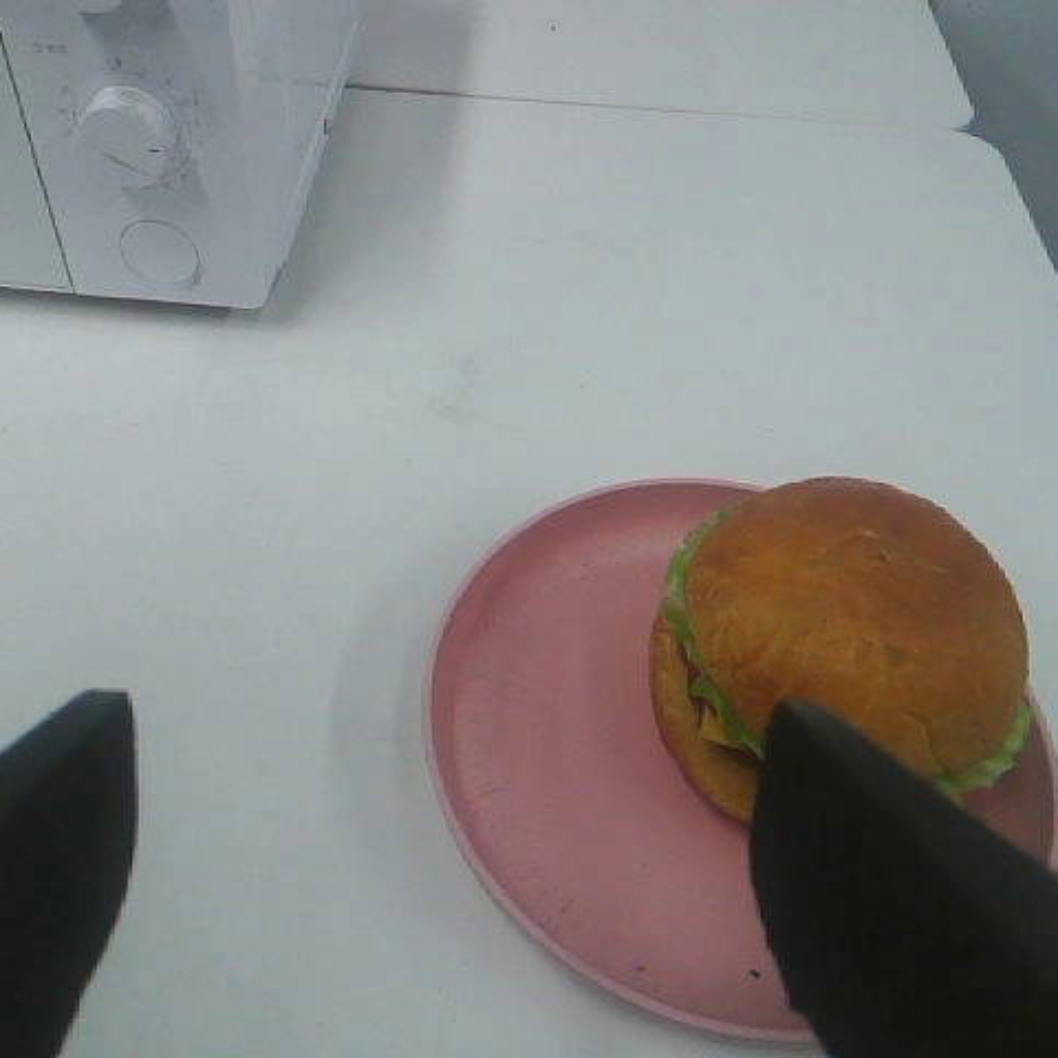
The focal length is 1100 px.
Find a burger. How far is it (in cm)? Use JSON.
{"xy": [847, 642], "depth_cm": 30.6}
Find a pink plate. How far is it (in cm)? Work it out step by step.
Position in the image: (543, 726)
Edge pixels: (577, 498), (630, 1002)
Apparent size = √((630 - 577)² + (1002 - 498)²) = 507 px
Real size ≈ 18.6 cm
Depth = focal length × real size / apparent size = 1100 × 18.6 / 507 = 40.4 cm
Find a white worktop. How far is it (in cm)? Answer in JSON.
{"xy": [192, 510], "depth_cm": 45.9}
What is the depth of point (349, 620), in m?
0.426
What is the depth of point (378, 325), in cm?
53.8
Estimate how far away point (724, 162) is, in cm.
63.7
